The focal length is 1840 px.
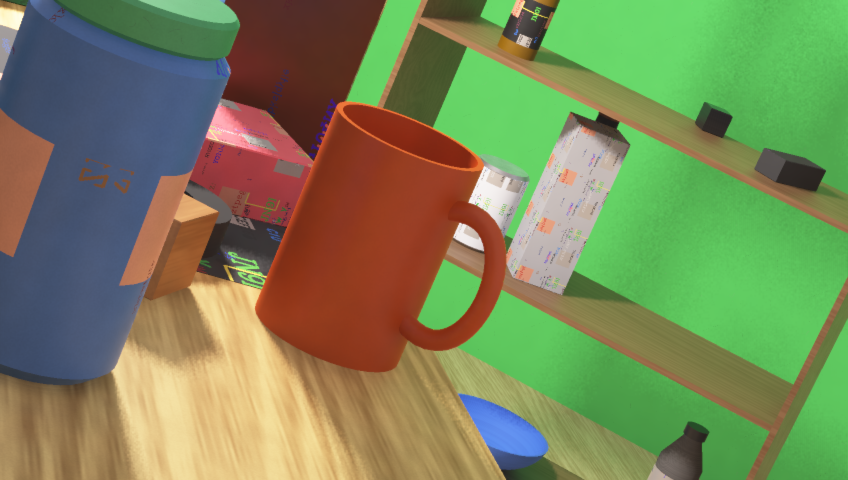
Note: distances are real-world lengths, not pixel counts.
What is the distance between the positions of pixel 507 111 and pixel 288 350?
2711 mm

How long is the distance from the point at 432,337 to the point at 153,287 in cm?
12.7

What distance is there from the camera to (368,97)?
361.4 centimetres

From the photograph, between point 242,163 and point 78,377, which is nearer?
point 78,377

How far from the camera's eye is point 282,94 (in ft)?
3.495

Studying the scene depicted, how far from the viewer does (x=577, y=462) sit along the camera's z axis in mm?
3281

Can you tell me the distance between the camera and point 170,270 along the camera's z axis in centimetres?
81.8

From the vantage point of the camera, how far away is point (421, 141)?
87.4 centimetres

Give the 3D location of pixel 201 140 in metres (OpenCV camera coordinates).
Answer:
(-0.083, -0.037, 0.686)

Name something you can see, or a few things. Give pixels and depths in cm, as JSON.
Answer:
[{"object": "mug", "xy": [377, 242], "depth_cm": 81.7}]

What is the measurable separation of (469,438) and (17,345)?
0.225m

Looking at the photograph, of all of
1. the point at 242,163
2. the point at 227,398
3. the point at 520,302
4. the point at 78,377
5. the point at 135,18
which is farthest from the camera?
the point at 520,302

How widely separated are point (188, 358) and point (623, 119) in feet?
4.744

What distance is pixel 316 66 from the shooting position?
1060mm

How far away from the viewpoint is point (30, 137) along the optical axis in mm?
658

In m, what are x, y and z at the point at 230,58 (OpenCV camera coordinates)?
(-0.112, -0.105, 1.061)

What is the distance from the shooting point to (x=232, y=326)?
82.7cm

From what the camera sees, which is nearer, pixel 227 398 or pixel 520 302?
pixel 227 398
